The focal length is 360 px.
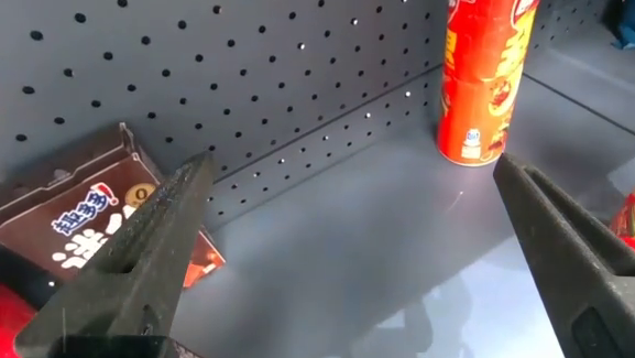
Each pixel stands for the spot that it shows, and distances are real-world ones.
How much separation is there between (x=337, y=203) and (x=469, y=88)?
0.154 meters

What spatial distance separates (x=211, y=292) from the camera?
31.6cm

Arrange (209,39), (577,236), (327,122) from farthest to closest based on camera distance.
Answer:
(327,122), (209,39), (577,236)

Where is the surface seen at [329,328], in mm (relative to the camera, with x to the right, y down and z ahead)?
(10, 115, 277)

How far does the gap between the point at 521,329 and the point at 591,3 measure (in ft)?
1.386

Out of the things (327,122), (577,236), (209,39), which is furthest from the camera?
(327,122)

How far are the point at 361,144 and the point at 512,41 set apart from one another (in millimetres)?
171

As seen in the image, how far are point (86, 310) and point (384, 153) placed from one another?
33.7 cm

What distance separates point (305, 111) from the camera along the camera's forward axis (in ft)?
1.070

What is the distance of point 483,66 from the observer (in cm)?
26.9

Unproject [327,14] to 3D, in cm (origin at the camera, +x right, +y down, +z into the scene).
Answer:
(0.8, -12.6, 27.9)

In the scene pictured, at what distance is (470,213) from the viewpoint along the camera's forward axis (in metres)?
0.317

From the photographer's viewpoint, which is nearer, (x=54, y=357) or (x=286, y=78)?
(x=54, y=357)

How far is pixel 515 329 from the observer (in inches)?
9.87

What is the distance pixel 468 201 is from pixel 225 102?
227 millimetres

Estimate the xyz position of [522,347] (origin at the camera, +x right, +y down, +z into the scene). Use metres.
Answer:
(0.141, 0.116, 0.243)

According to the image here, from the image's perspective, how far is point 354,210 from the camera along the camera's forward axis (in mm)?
342

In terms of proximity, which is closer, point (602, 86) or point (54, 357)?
point (54, 357)

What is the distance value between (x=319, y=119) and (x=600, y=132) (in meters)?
0.279

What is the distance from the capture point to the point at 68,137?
0.245 meters

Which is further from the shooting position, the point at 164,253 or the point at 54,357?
the point at 164,253

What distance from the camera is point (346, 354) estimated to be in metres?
0.262

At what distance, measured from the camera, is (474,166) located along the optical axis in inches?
13.69
